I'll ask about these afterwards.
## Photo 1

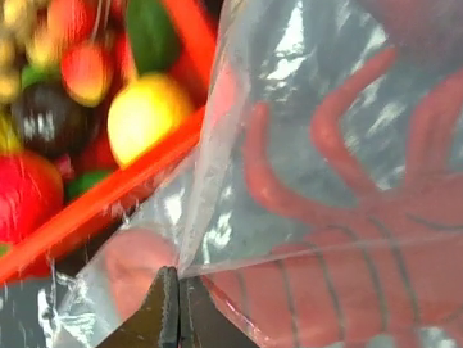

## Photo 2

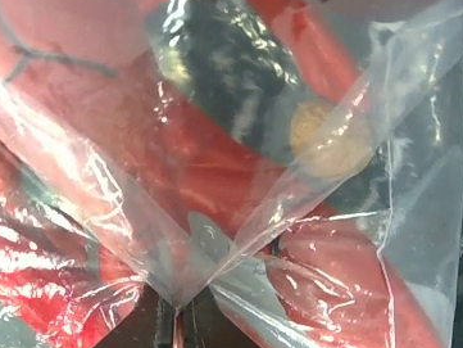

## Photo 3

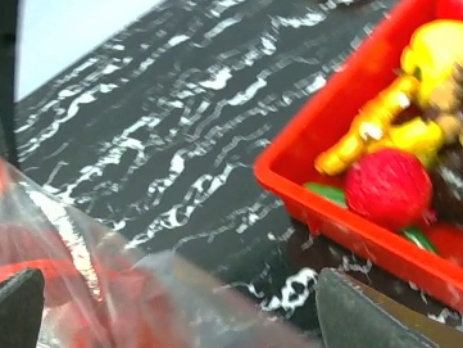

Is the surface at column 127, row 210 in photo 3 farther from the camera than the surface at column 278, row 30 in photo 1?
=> yes
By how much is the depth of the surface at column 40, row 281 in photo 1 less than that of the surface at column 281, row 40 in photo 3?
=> 0.259 metres
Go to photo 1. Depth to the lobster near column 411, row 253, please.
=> 0.266 metres
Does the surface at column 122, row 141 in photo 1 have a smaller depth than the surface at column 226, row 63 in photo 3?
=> yes
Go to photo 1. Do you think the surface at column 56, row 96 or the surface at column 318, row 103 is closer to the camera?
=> the surface at column 318, row 103
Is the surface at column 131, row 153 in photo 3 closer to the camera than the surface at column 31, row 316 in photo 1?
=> no
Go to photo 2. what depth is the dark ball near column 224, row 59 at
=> 0.172 metres
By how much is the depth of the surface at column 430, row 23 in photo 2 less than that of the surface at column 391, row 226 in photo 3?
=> 0.245 metres
